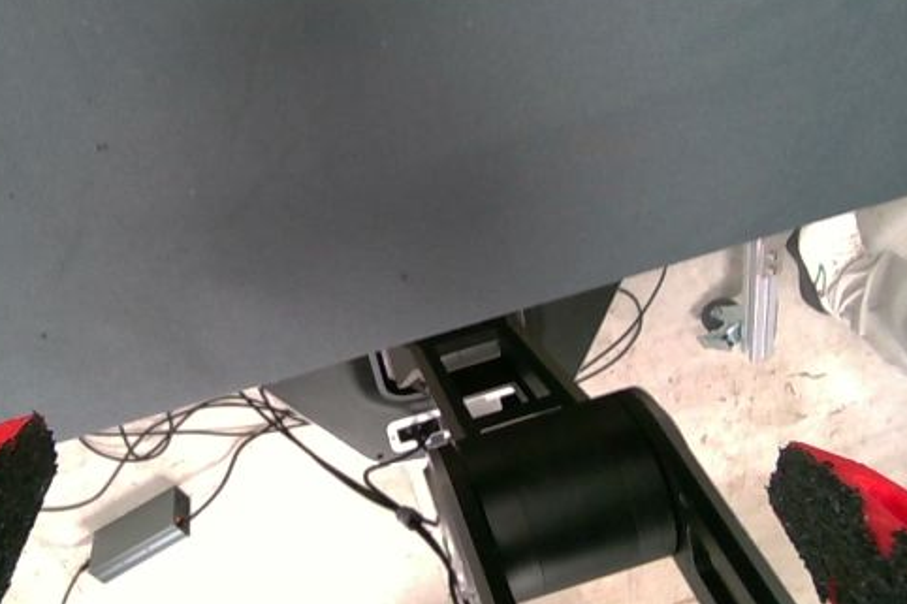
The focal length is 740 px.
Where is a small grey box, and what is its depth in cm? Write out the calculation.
Location: (140, 533)
Edges: (89, 563), (188, 505)
Apparent size = sqrt((188 - 89)**2 + (563 - 505)**2) = 115 px
Physical size ~ 23.1 cm
Distance = focal length * physical size / apparent size = 740 * 23.1 / 115 = 148.6 cm
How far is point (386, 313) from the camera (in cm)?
22.9
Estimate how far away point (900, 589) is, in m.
0.073
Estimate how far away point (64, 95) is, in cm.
17.9
